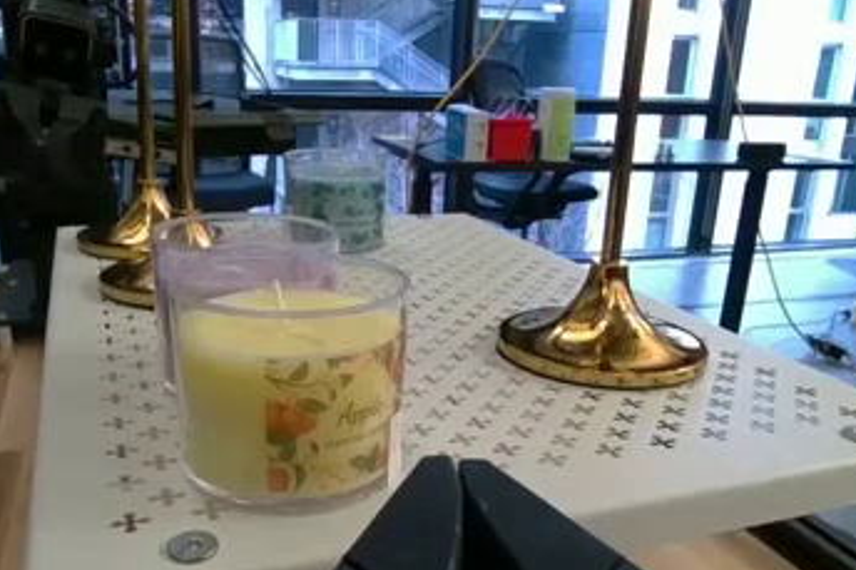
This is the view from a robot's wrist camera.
- Determine whether the yellow candle is narrower than 0.024 m. (Y/N)
- N
- The yellow candle — depth?
- 0.156 m
